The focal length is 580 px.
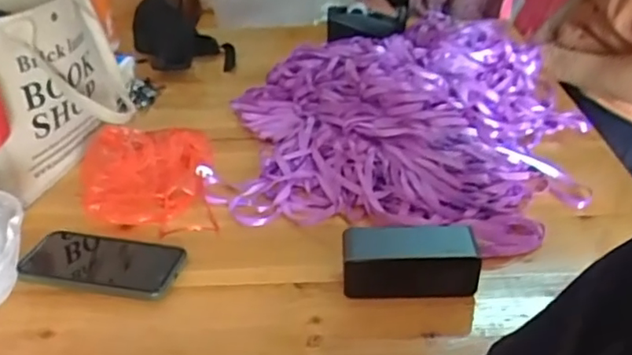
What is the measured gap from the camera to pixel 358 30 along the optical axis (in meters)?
1.100

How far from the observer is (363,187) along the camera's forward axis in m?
0.703

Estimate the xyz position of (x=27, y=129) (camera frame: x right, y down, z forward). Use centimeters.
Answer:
(-35.2, -5.8, 71.1)

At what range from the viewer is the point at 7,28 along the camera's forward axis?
640 mm

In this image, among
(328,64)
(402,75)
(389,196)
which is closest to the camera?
(389,196)

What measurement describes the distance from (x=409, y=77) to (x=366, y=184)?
0.605 feet

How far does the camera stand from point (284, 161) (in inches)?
29.91

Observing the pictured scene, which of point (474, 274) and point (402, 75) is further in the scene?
point (402, 75)

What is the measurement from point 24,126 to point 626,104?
1047 mm

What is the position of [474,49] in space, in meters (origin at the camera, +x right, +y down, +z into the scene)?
(0.233, -0.188, 0.858)

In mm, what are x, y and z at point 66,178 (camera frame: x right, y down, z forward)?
(-330, 2, 770)

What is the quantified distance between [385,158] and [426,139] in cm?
5.8

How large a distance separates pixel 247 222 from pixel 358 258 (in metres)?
0.181

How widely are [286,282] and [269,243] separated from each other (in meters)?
0.063

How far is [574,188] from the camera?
2.304 feet

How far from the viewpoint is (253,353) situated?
1.713 feet

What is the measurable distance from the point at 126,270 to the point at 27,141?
27.0 centimetres

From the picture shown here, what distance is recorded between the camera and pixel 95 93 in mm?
818

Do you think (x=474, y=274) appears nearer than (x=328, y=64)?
Yes

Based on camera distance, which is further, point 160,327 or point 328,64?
point 328,64

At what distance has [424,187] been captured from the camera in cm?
68.6

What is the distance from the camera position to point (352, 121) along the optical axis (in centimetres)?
75.8

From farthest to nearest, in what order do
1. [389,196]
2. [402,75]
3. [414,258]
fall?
[402,75]
[389,196]
[414,258]
